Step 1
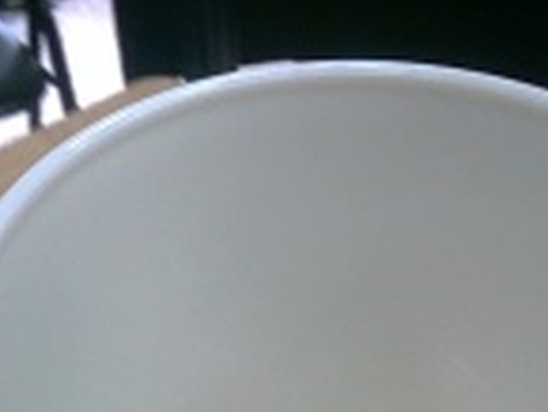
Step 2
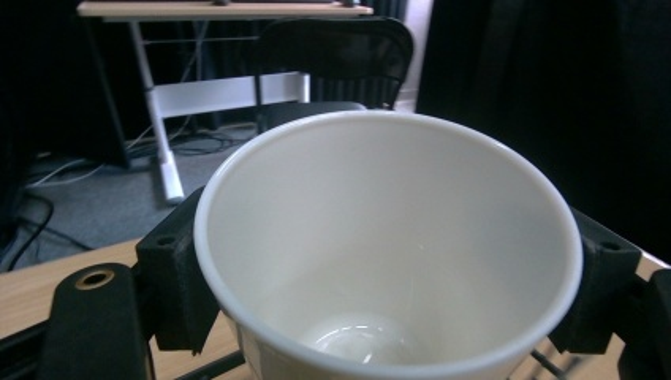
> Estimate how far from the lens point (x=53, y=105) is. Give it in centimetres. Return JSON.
{"answer_cm": 140.8}
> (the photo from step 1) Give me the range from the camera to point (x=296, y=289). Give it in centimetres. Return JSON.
{"answer_cm": 11.4}
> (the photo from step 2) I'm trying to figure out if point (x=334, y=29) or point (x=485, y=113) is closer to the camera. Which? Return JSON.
{"answer": "point (x=334, y=29)"}
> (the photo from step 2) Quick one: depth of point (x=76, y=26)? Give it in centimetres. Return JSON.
{"answer_cm": 117.0}
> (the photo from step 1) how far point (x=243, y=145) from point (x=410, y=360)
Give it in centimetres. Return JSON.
{"answer_cm": 4.4}
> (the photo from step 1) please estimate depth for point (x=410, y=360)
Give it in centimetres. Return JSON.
{"answer_cm": 12.0}
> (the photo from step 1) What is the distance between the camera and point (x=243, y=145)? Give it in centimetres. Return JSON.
{"answer_cm": 9.9}
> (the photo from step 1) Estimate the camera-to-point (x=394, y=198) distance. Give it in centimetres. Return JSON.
{"answer_cm": 10.7}
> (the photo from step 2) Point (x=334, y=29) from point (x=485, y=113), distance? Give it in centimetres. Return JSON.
{"answer_cm": 78.3}
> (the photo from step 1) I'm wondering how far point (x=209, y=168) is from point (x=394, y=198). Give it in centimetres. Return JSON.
{"answer_cm": 2.5}
